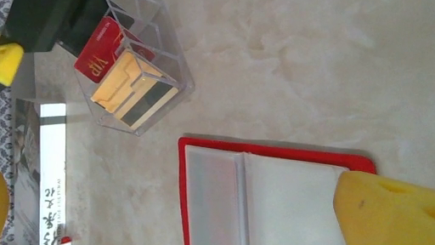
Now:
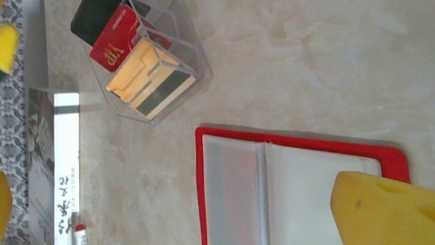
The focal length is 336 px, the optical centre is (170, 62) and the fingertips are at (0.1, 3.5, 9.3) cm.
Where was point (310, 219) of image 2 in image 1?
[288, 228]
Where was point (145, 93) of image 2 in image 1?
[129, 103]
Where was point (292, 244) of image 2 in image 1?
out of view
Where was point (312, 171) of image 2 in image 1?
[289, 180]
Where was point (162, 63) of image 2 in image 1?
[145, 74]
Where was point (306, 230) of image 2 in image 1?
[284, 238]
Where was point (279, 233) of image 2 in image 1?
[259, 242]
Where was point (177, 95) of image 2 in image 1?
[160, 106]
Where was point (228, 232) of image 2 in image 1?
[210, 242]
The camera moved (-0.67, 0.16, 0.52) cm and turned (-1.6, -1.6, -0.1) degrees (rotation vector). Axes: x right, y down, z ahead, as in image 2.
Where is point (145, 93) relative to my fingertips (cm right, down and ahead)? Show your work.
Same point in image 1: (129, 103)
Lens distortion: small
Corrected for the turn = (129, 103) rotated by (1.6, 1.6, 0.1) degrees = (139, 93)
Shift in x = 139 - 145 = -6 px, too small to triangulate
Depth by eye ≈ 31.4 cm
Right of the camera = (x - centre x) × depth / focal length = (145 - 170) × 31.4 / 336 = -2.3 cm
Down from the camera = (y - centre y) × depth / focal length = (93 - 62) × 31.4 / 336 = 2.9 cm
From the fingertips = (right, down, depth) - fingertips = (-2.3, 2.9, 31.4) - (0.1, 3.5, 9.3) = (-2.4, -0.6, 22.1) cm
Between the fingers? no
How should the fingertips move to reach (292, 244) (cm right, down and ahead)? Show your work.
Same point in image 1: out of view, so can't triangulate
Depth by eye ≈ 20.5 cm
Right of the camera ≈ 7.6 cm
Down from the camera ≈ 11.3 cm
From the fingertips = (right, down, depth) - fingertips = (7.6, 11.3, 20.5) - (0.1, 3.5, 9.3) = (7.5, 7.8, 11.2) cm
Between the fingers? no
